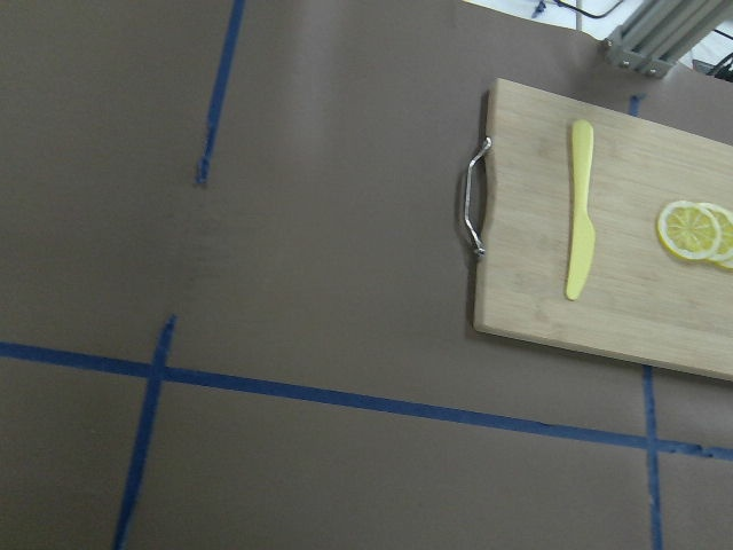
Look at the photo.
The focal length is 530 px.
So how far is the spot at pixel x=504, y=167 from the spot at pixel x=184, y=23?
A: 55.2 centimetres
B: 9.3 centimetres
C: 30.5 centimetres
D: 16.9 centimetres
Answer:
C
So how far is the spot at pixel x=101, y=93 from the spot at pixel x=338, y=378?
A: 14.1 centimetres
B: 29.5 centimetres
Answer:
B
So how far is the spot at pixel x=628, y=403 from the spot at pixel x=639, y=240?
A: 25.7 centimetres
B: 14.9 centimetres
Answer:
B
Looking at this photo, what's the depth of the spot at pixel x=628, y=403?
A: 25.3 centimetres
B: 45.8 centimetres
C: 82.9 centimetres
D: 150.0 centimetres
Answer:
B
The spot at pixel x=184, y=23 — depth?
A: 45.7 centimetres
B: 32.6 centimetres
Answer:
A
